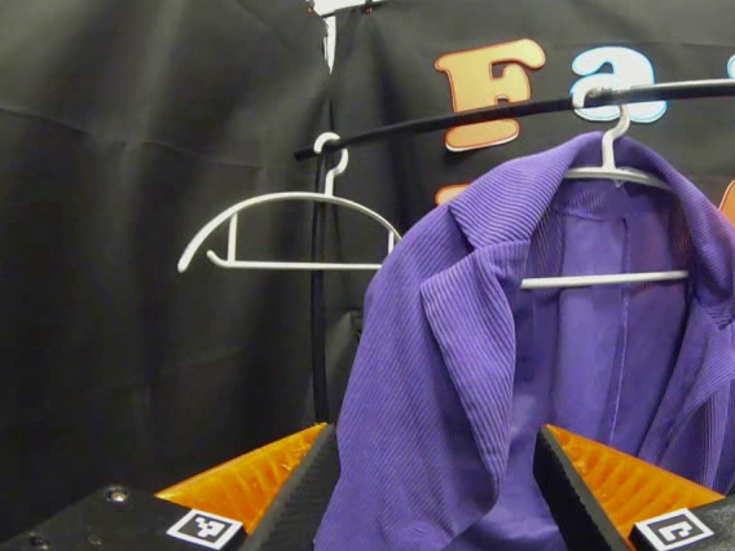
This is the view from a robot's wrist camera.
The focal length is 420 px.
pixel [348, 47] → the rail located at [651, 93] length: 965 millimetres
pixel [374, 427] z-depth: 261 millimetres
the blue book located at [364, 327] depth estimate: no blue book visible
